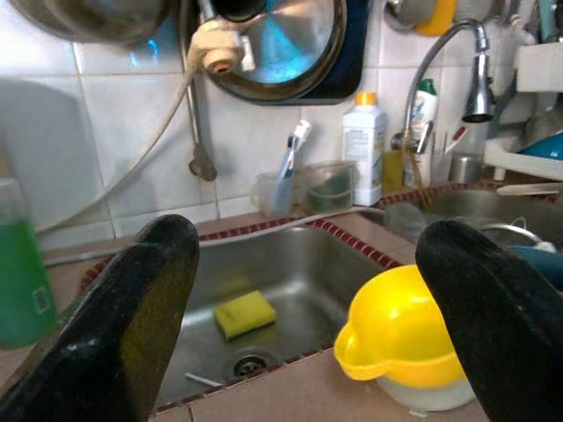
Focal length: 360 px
Query: Is it the case that the spot at pixel x=376, y=345 is closer to the camera than the yellow sponge @ x=246, y=312?
a: No b: Yes
Result: b: Yes
Query: what's the real distance the toothbrush cup @ x=279, y=184 to the spot at pixel x=242, y=38
a: 41 centimeters b: 57 centimeters c: 29 centimeters d: 81 centimeters
Result: c: 29 centimeters
Query: Which sits in front relative to the camera, the spot at pixel x=359, y=231 or the spot at pixel x=382, y=215?
a: the spot at pixel x=359, y=231 b: the spot at pixel x=382, y=215
Result: a: the spot at pixel x=359, y=231
Query: The spot at pixel x=242, y=38 vs the toothbrush cup @ x=279, y=184: is the first one nearer the camera?
a: No b: Yes
Result: b: Yes
Query: distance camera the spot at pixel x=410, y=319
a: 5 centimeters b: 32 centimeters c: 10 centimeters d: 18 centimeters
Result: b: 32 centimeters
